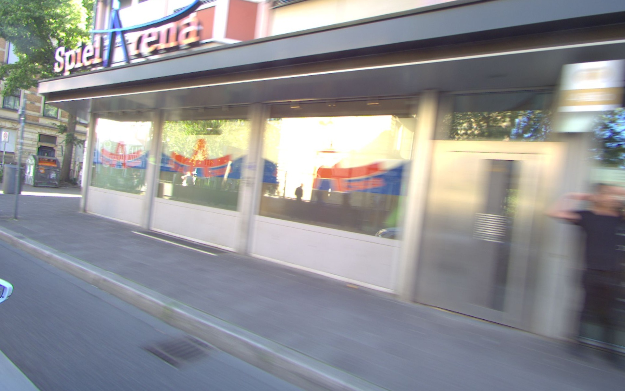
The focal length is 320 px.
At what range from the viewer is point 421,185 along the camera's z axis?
15.0 ft

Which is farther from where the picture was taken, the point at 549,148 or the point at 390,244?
the point at 390,244

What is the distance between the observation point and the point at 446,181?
14.9ft

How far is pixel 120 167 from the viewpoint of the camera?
9.00 m

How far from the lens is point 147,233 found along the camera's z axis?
7719mm

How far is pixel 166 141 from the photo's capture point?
8114mm

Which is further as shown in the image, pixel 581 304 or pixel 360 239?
pixel 360 239

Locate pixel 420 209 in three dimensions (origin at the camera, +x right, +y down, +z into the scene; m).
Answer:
(1.52, 0.07, 4.59)

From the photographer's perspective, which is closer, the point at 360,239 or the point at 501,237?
the point at 501,237

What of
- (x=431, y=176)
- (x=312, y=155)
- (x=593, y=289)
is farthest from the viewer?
(x=312, y=155)

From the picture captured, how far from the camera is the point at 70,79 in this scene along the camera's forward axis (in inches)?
317

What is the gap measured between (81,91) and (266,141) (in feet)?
17.7

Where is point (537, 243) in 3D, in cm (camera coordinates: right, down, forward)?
(274, 47, 393)

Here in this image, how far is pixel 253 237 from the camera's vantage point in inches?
250

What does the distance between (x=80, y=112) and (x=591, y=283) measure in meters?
12.6

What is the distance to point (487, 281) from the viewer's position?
4.20 m

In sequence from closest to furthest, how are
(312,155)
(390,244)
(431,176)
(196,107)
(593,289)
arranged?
(593,289), (431,176), (390,244), (312,155), (196,107)

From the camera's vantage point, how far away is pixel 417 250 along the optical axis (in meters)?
4.64

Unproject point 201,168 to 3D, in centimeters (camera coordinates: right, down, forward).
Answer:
(-254, -77, 729)

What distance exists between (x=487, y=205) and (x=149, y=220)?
7.46 metres

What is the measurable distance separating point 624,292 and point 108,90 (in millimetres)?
9606

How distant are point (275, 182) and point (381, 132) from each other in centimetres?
222

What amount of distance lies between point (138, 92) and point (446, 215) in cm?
655
